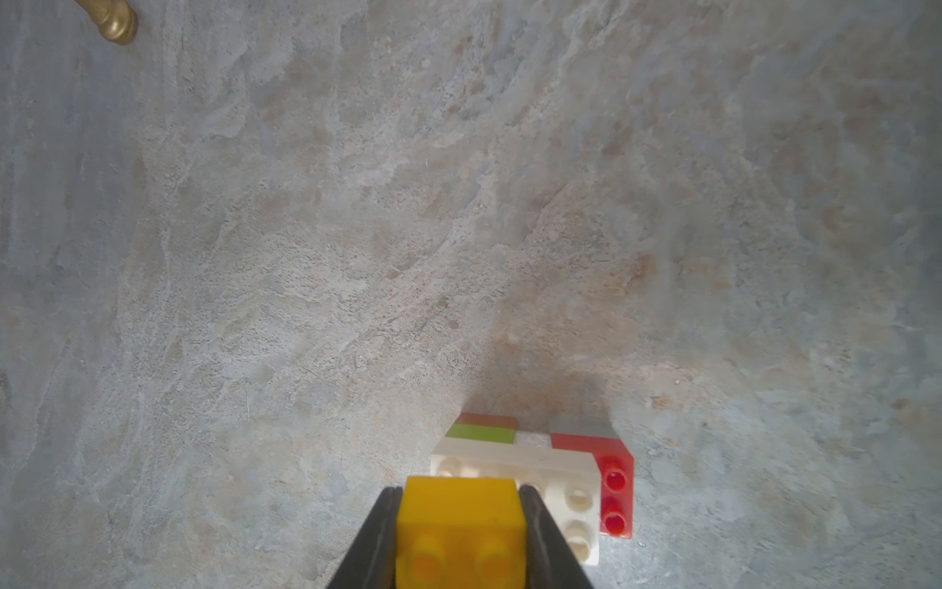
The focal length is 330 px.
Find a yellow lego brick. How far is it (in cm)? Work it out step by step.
Position in the image: (459, 522)
Edges: (396, 532), (526, 532)
Size in the image = 526 - 396 = 130 px
True size: about 2.9 cm
Distance from the camera = focal length * true size / size in the image = 330 * 2.9 / 130 = 7.4 cm
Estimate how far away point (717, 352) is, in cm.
16.0
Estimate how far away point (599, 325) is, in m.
0.17
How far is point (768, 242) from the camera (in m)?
0.15
